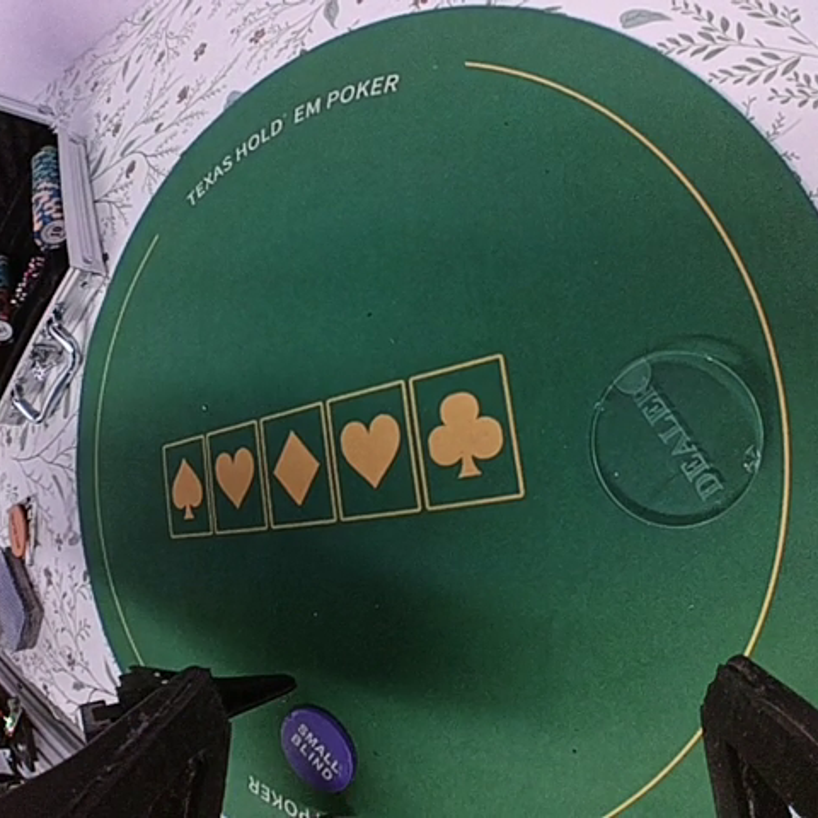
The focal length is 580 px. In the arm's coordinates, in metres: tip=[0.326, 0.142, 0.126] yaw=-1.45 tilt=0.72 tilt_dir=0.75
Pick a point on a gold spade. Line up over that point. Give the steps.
Gold spade: at (188, 495)
Spot straight below the gripper: (614, 584)
Gap right in the picture: about -0.236 m
Gap up in the picture: about 0.031 m
Picture right, in the arm's axes = (cos(yaw), sin(yaw)) = (cos(-1.45), sin(-1.45)) = (0.121, -0.993)
Picture up, in the arm's axes = (-sin(yaw), cos(yaw)) = (0.993, 0.121)
Move = gap right * picture right + gap up * picture up = -0.236 * (0.121, -0.993) + 0.031 * (0.993, 0.121) = (0.002, 0.238) m
Goal = tip + move = (0.326, 0.142) + (0.002, 0.238) = (0.328, 0.380) m
Distance to move = sqrt(0.002^2 + 0.238^2) = 0.238 m
Lined up before moving (within 0.02 m)? 0.238 >= 0.02, so no
